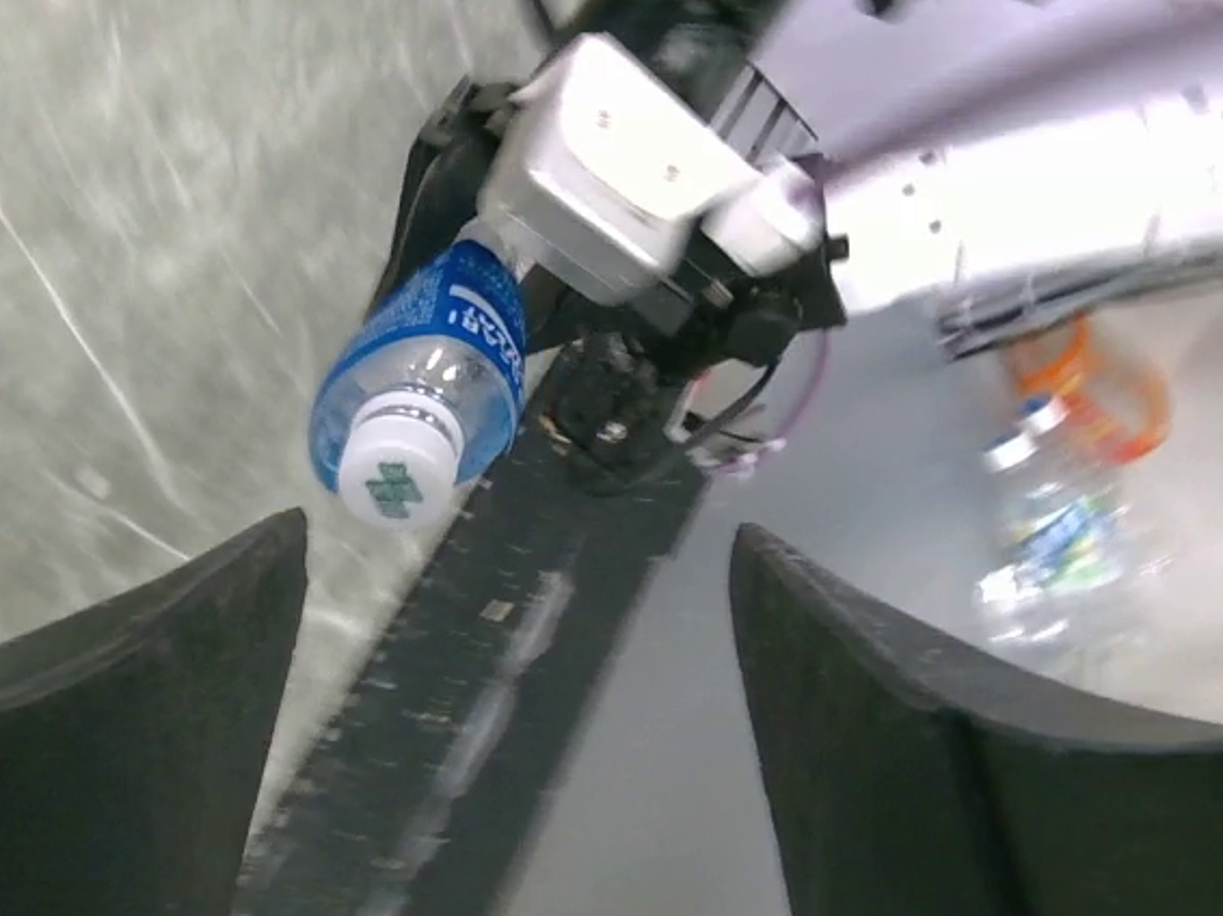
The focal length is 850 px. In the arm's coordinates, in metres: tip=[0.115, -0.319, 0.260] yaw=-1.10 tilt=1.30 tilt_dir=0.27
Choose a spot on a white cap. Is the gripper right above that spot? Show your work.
White cap: at (398, 463)
Going straight down, the gripper lands at: (184, 650)
Error right in the image ≈ 0.005 m
Error up in the image ≈ 0.031 m
Image right, in the arm's axes = (cos(yaw), sin(yaw)) = (cos(-1.10), sin(-1.10)) = (0.454, -0.891)
Image up, in the arm's axes = (-sin(yaw), cos(yaw)) = (0.891, 0.454)
Move = error right × image right + error up × image up = 0.005 × (0.454, -0.891) + 0.031 × (0.891, 0.454) = (0.030, 0.010) m
Goal = tip + move = (0.115, -0.319) + (0.030, 0.010) = (0.145, -0.309) m
Length of the move = √(0.030² + 0.010²) = 0.032 m
Lined up (within 0.02 m)? 0.032 ≥ 0.02, so no
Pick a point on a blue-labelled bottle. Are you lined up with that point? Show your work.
Blue-labelled bottle: at (418, 402)
Going straight down, the gripper lands at: (184, 650)
Error right in the image ≈ 0.011 m
Error up in the image ≈ 0.050 m
Image right, in the arm's axes = (cos(yaw), sin(yaw)) = (cos(-1.10), sin(-1.10)) = (0.454, -0.891)
Image up, in the arm's axes = (-sin(yaw), cos(yaw)) = (0.891, 0.454)
Move = error right × image right + error up × image up = 0.011 × (0.454, -0.891) + 0.050 × (0.891, 0.454) = (0.050, 0.013) m
Goal = tip + move = (0.115, -0.319) + (0.050, 0.013) = (0.165, -0.306) m
Length of the move = √(0.050² + 0.013²) = 0.052 m
Lined up (within 0.02 m)? 0.052 ≥ 0.02, so no
